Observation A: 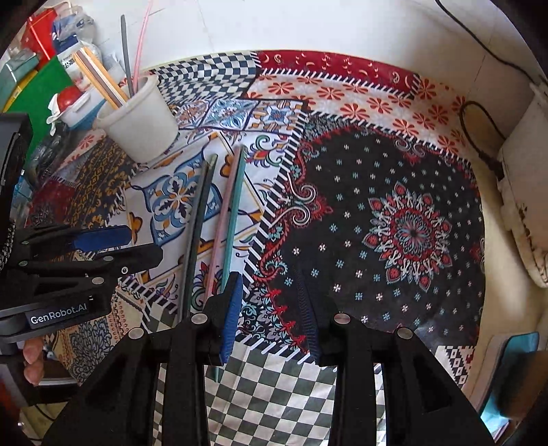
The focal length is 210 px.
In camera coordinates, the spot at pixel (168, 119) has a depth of 0.229 metres.
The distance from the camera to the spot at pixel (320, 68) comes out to 0.253 metres.
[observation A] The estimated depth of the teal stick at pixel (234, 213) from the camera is 0.195 metres.
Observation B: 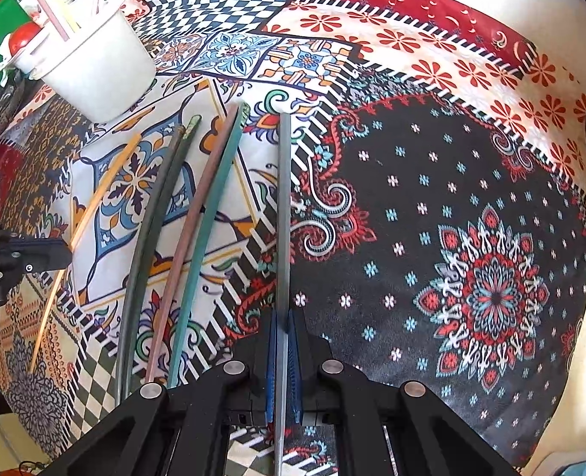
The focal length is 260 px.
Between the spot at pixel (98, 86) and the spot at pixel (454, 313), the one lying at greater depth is the spot at pixel (98, 86).
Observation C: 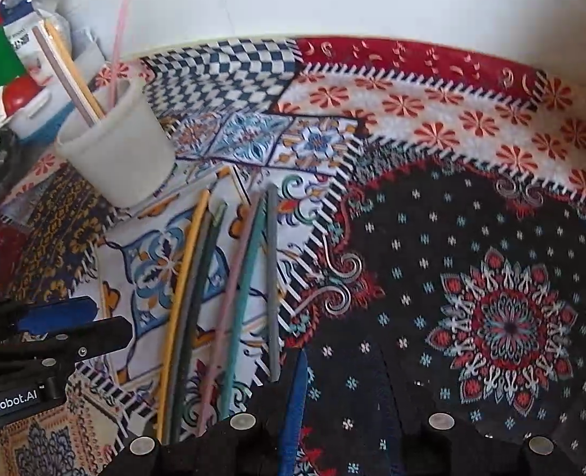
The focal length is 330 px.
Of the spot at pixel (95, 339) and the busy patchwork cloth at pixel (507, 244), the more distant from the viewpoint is the busy patchwork cloth at pixel (507, 244).
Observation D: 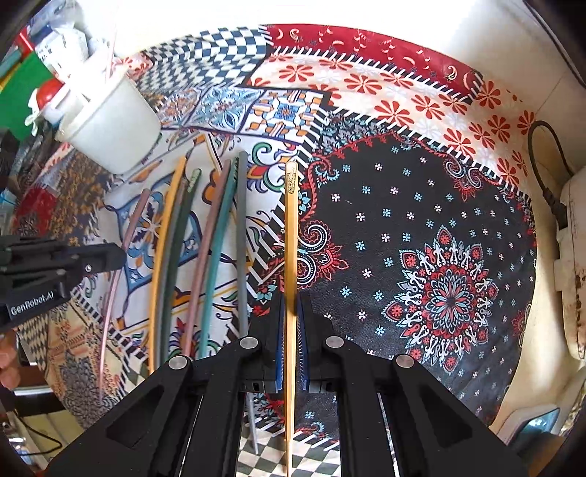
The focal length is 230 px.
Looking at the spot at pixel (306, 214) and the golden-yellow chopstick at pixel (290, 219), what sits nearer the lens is the golden-yellow chopstick at pixel (290, 219).
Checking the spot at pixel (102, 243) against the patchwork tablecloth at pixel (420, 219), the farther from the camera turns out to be the spot at pixel (102, 243).
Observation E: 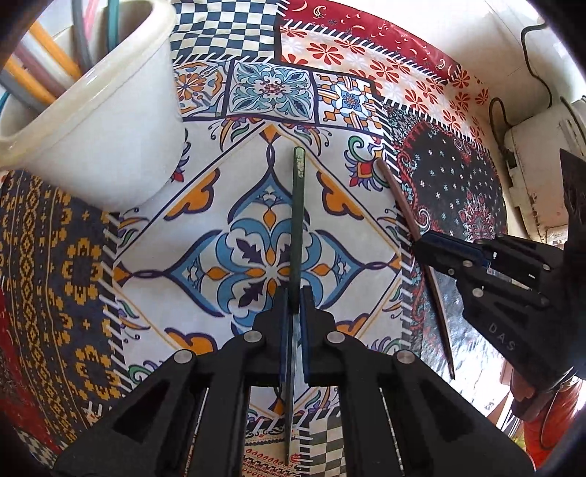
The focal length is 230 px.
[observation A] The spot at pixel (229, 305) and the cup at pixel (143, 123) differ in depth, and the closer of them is the spot at pixel (229, 305).
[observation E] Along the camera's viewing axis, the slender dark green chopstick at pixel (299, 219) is 0.137 metres out.
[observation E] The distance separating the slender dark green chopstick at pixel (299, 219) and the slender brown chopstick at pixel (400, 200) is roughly 0.086 metres.
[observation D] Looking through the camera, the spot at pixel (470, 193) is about 0.146 metres away.
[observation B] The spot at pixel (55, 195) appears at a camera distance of 0.170 metres.
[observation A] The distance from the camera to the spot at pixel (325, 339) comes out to 0.070 metres.
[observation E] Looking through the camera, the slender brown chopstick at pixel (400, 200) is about 0.162 metres away.
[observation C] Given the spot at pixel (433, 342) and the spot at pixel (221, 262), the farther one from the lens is the spot at pixel (221, 262).
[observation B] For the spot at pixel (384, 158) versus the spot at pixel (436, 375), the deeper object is the spot at pixel (384, 158).
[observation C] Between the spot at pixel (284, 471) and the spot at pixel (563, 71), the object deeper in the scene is the spot at pixel (563, 71).
